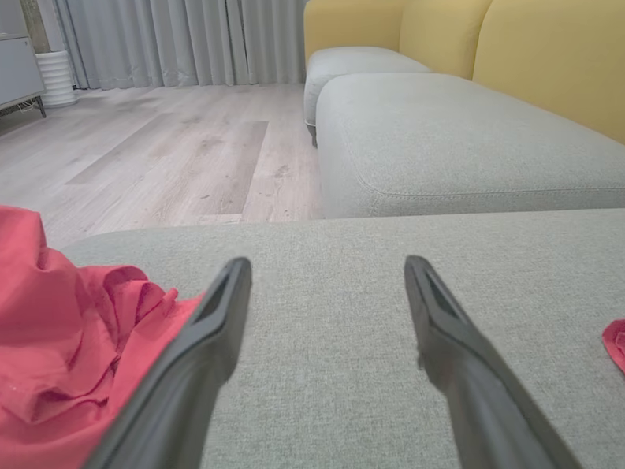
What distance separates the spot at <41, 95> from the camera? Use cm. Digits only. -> 262
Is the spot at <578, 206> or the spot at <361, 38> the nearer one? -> spot at <578, 206>
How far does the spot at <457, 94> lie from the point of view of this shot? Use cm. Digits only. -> 101
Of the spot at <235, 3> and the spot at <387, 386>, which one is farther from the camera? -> spot at <235, 3>
